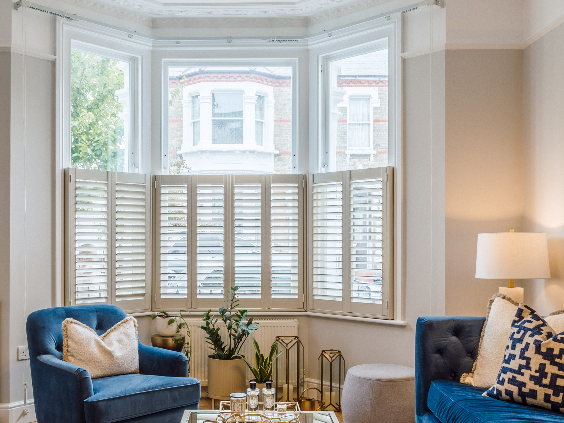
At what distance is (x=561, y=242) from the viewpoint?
4191 millimetres

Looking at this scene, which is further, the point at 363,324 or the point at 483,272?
the point at 363,324

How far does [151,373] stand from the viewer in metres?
4.10

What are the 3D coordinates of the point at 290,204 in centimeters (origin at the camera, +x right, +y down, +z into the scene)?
(6, -4, 548)

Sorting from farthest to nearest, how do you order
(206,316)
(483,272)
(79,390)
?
(206,316) > (483,272) > (79,390)

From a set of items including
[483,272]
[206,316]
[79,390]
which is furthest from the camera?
[206,316]

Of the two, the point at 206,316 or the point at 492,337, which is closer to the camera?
the point at 492,337

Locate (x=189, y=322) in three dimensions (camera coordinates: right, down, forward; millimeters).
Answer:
(-741, 886, 5326)

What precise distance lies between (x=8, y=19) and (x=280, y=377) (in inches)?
130

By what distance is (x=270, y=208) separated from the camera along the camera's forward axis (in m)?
5.47

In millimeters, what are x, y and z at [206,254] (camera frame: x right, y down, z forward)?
(-618, 353, 5438)

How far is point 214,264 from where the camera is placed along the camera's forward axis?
214 inches

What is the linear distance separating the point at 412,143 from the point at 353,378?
1.71 metres

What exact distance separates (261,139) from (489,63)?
5.93 feet

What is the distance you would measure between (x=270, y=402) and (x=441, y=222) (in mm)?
2236

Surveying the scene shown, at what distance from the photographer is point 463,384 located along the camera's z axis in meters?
3.57

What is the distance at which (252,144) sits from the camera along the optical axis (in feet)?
18.2

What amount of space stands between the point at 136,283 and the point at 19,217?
110cm

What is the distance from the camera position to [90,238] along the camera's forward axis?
16.3ft

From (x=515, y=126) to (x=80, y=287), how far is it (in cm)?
325

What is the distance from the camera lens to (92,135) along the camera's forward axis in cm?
514

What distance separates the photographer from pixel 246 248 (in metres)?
5.45

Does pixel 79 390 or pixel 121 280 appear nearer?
pixel 79 390
